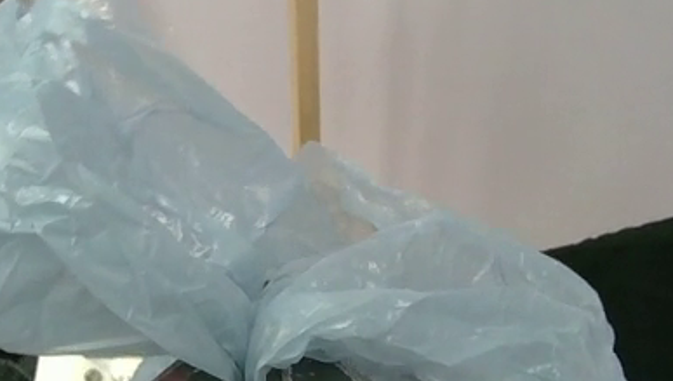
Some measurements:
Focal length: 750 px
distant one of the point at x=439, y=127, the point at x=183, y=355: The point at x=439, y=127.
larger camera distance the point at x=604, y=249 or the point at x=223, y=73: The point at x=223, y=73.
closer to viewer the point at x=480, y=115 vs the point at x=338, y=291: The point at x=338, y=291.
dist the point at x=480, y=115 to the point at x=439, y=127: 0.051 metres.
the point at x=413, y=317 z-depth: 0.105 metres.
